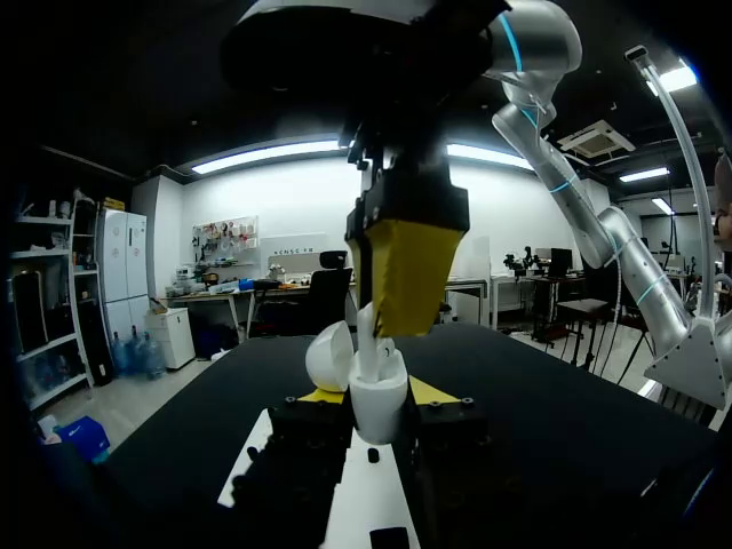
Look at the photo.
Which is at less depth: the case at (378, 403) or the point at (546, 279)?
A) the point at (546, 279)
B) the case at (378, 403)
B
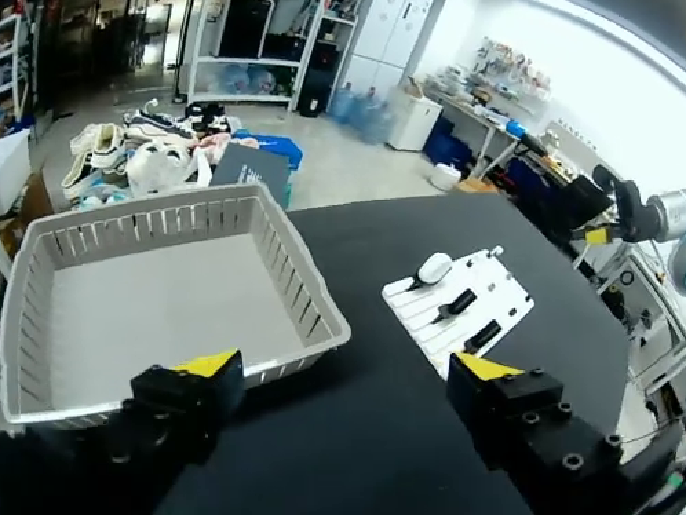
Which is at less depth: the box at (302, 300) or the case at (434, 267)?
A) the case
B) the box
B
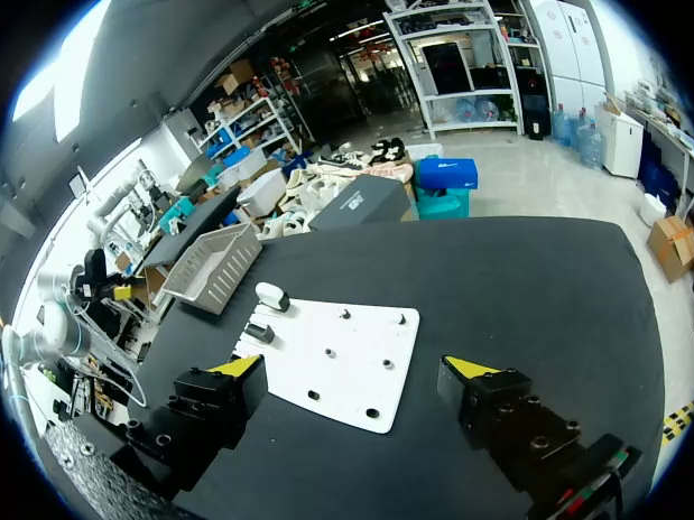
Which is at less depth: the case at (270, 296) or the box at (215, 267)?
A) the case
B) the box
A
